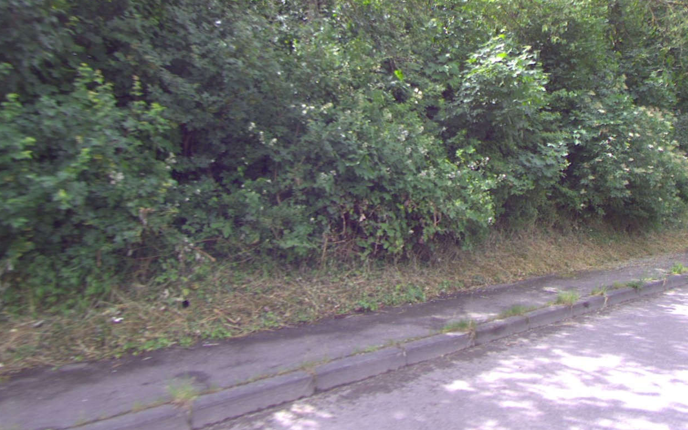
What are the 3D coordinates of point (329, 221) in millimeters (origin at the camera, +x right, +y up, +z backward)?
(-183, -82, -7001)

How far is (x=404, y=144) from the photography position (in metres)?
7.84

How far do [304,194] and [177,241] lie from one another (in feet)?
5.78

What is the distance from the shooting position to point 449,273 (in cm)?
795

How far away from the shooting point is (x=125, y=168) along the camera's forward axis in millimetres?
5263

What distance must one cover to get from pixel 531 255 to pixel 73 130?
24.5 ft

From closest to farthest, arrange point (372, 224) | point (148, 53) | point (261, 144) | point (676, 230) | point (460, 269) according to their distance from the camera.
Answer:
point (148, 53)
point (261, 144)
point (372, 224)
point (460, 269)
point (676, 230)

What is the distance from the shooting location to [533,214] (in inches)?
422

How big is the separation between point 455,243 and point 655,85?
8025 mm

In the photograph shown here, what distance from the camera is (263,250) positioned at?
6484 mm

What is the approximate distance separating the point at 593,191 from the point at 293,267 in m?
7.05

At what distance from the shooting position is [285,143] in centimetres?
651

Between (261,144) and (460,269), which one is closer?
(261,144)

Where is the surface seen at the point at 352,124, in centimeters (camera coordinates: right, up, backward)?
(11, 116, -720)

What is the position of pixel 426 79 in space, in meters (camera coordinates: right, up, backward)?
(1.34, 2.11, -8.80)

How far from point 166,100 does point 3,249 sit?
2230 millimetres

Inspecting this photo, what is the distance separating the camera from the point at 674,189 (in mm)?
13879

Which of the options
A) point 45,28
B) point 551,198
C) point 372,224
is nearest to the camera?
point 45,28

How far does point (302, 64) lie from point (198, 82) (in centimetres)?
133

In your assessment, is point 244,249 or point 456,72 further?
point 456,72

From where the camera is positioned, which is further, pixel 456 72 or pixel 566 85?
pixel 566 85

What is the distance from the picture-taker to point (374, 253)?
7639 millimetres

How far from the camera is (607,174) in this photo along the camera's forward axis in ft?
36.5
